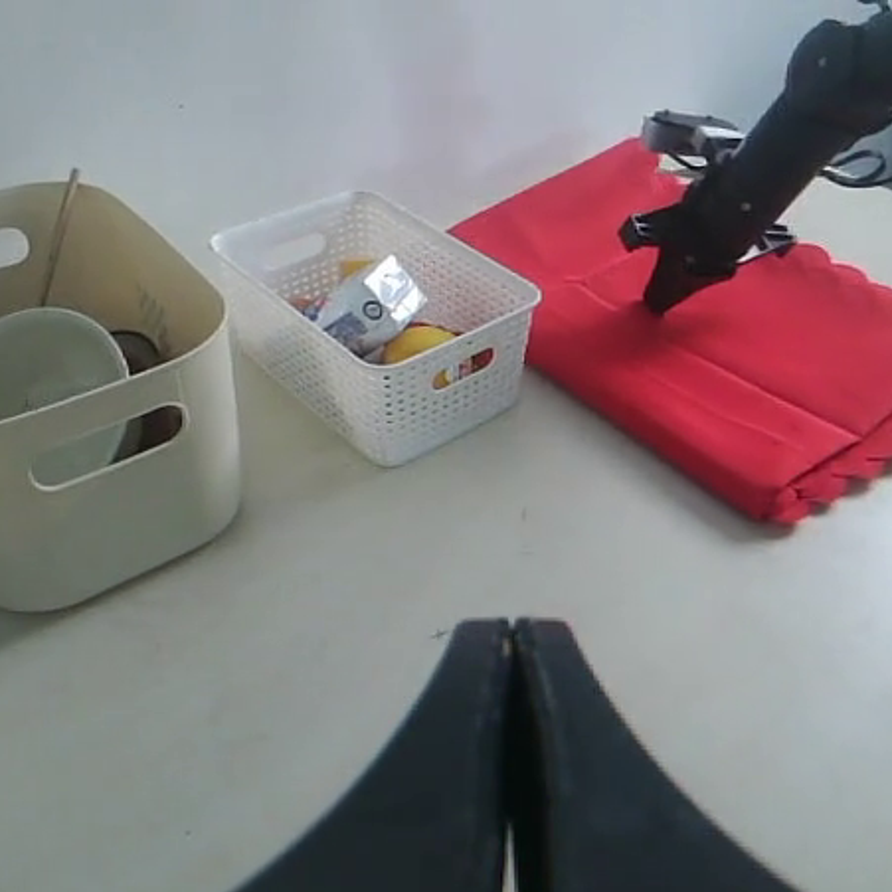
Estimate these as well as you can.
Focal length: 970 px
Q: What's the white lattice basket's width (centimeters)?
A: 16.6 centimeters.
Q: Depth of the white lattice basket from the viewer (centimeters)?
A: 61.3 centimeters.
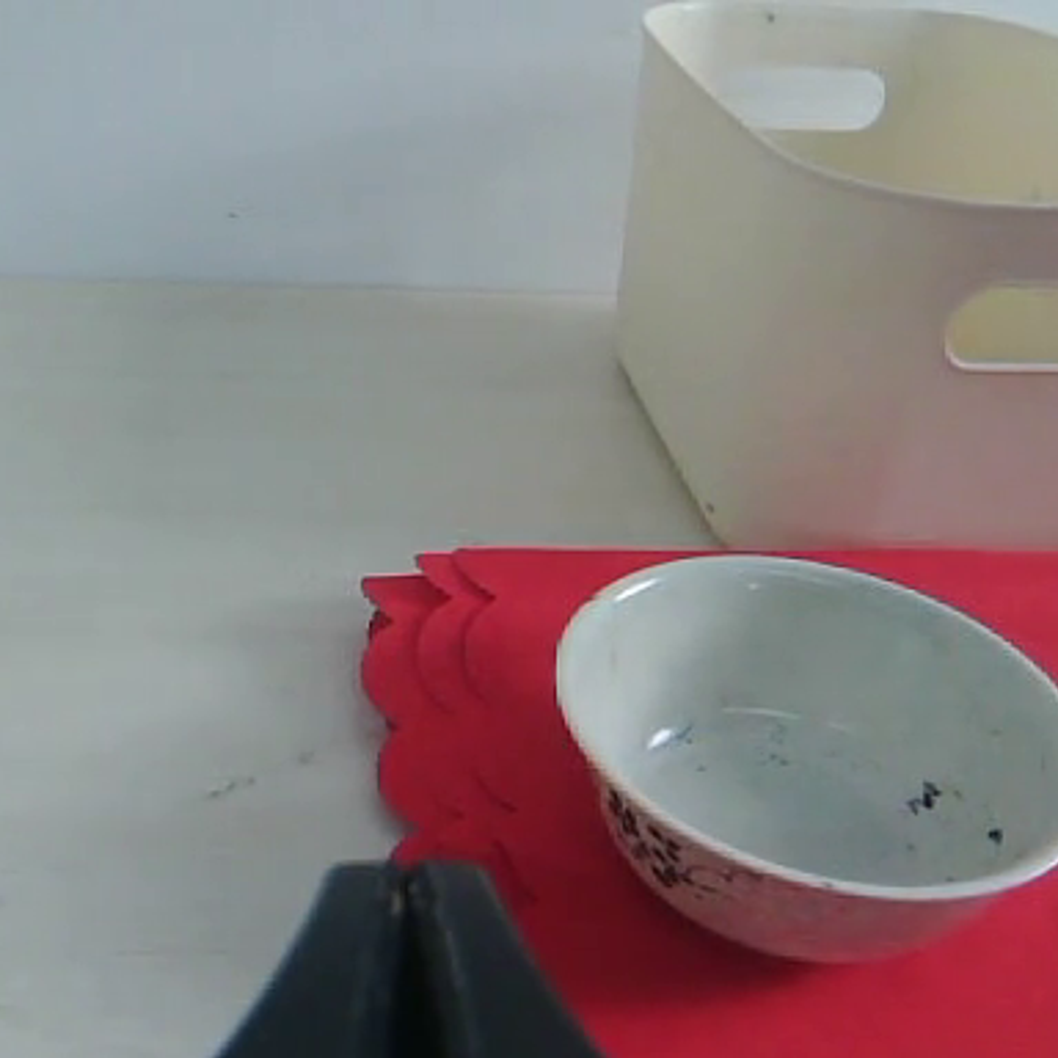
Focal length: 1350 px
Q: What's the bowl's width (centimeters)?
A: 10.9 centimeters.
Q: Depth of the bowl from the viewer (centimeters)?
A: 35.4 centimeters.
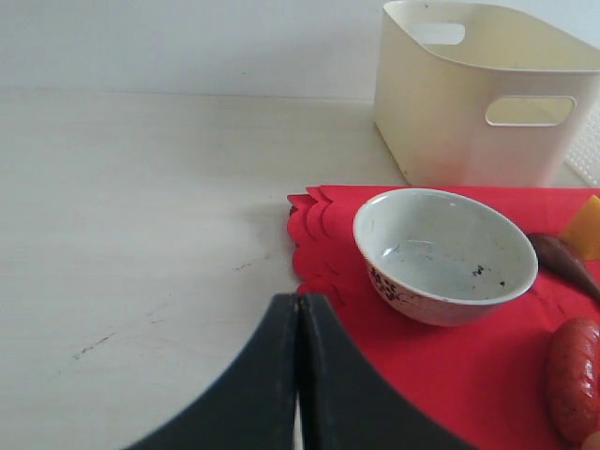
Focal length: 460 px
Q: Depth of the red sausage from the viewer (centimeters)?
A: 27.3 centimeters.
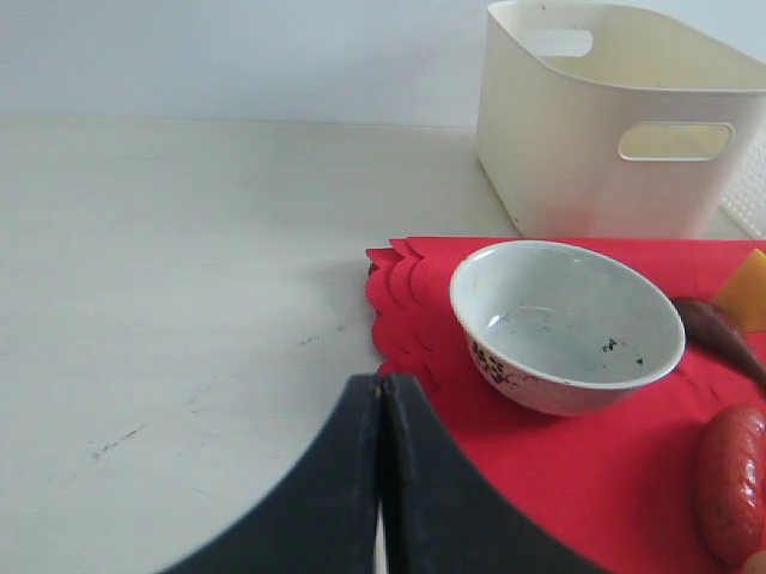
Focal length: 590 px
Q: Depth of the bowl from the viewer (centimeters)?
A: 37.1 centimeters.
